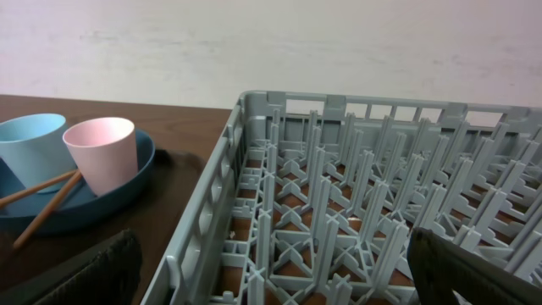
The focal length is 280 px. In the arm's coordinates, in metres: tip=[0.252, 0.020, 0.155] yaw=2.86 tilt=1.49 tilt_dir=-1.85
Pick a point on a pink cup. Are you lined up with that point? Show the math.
Pink cup: at (102, 152)
Where the gripper would land if lowered straight down: below the picture
Error right in the picture: about -0.180 m
Error up in the picture: about 0.190 m
Picture right, in the arm's axes = (cos(yaw), sin(yaw)) = (cos(2.86), sin(2.86)) = (-0.961, 0.278)
Picture up, in the arm's axes = (-sin(yaw), cos(yaw)) = (-0.278, -0.961)
Move = error right * picture right + error up * picture up = -0.180 * (-0.961, 0.278) + 0.190 * (-0.278, -0.961) = (0.120, -0.233) m
Target = tip + move = (0.252, 0.020) + (0.120, -0.233) = (0.372, -0.213) m
Distance to move = sqrt(0.120^2 + (-0.233)^2) = 0.262 m
Lined up (within 0.02 m)? 0.262 >= 0.02, so no
